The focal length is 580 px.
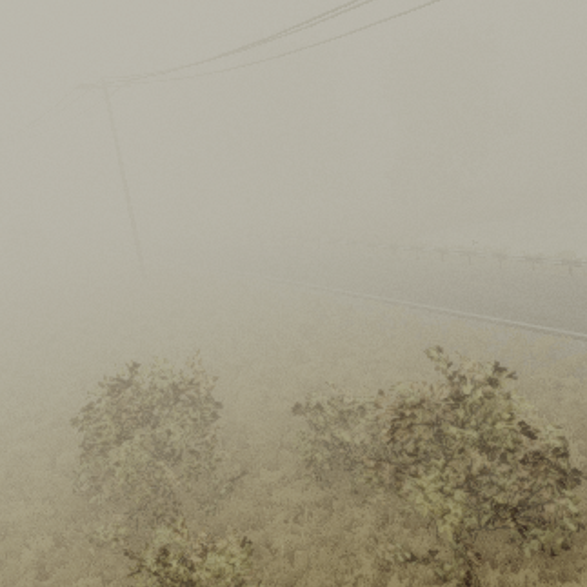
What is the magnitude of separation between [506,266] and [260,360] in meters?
16.2

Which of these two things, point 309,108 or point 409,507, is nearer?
point 409,507

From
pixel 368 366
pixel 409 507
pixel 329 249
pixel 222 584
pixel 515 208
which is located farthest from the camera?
pixel 515 208

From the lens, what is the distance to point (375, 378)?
17.8 metres

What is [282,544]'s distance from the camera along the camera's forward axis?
35.4 feet

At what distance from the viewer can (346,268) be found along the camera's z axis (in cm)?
3375

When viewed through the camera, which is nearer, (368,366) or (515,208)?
(368,366)

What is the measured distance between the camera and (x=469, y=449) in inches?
334

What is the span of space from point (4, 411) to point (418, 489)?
15.0m

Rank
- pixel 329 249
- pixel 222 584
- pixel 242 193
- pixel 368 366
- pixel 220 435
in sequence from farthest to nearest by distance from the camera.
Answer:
pixel 242 193 → pixel 329 249 → pixel 368 366 → pixel 220 435 → pixel 222 584

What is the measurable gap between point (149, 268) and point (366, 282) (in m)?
18.9

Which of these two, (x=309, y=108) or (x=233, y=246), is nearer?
(x=233, y=246)

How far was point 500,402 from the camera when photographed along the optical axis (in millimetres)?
9321

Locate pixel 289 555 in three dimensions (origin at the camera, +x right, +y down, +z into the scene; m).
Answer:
(-0.02, 4.77, 10.76)

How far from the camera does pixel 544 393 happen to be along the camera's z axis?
48.8 feet

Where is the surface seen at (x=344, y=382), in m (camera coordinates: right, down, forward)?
(1.60, 2.66, 17.44)

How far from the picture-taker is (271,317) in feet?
83.3

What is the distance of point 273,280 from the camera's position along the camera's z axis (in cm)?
3383

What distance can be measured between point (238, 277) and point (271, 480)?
24510 mm

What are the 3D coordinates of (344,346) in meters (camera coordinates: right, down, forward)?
(1.85, 1.82, 20.15)
